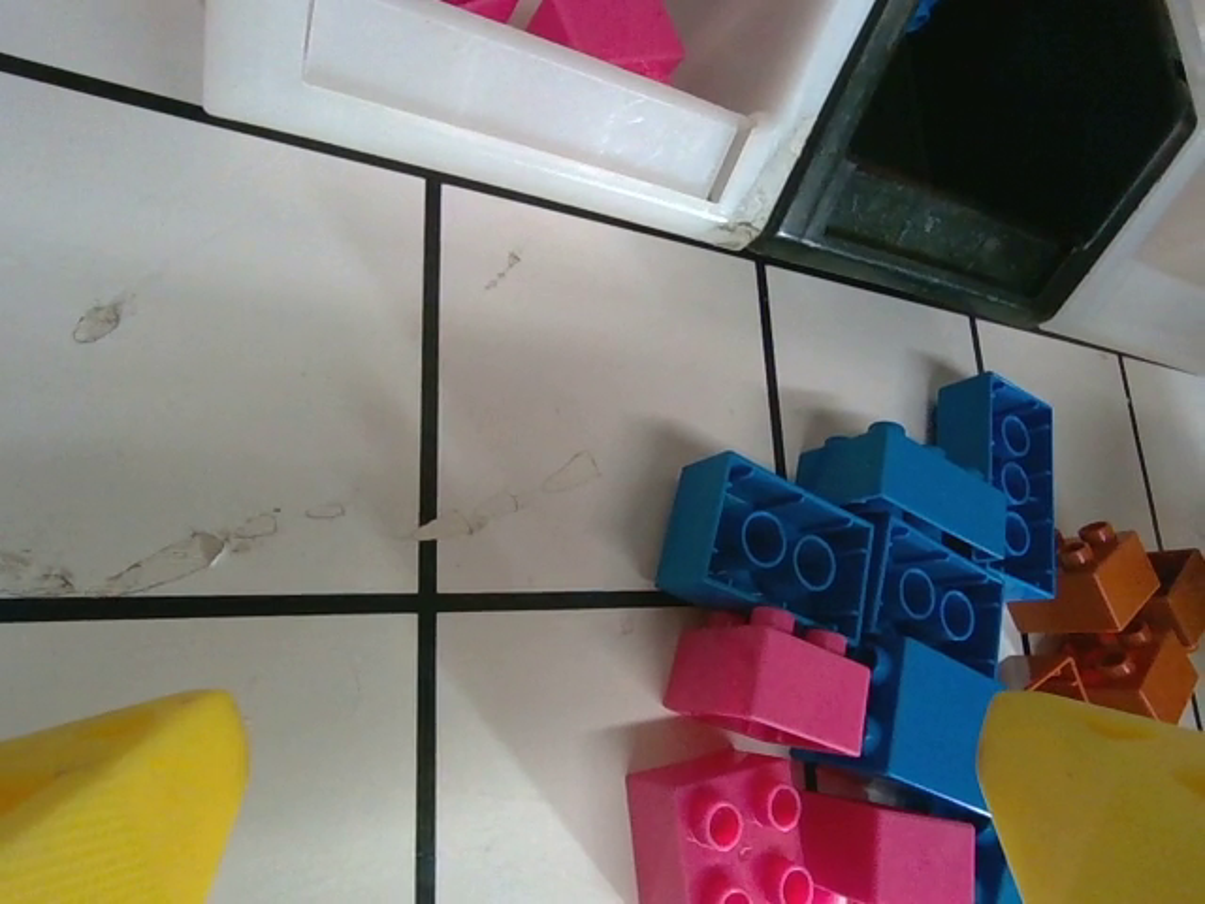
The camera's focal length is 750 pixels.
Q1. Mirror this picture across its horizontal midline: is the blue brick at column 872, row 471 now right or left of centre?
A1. right

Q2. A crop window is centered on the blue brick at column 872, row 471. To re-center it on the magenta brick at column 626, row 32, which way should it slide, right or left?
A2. left

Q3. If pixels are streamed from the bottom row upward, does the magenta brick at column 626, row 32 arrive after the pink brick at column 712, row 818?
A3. yes

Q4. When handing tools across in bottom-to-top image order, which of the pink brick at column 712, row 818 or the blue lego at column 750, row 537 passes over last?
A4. the blue lego

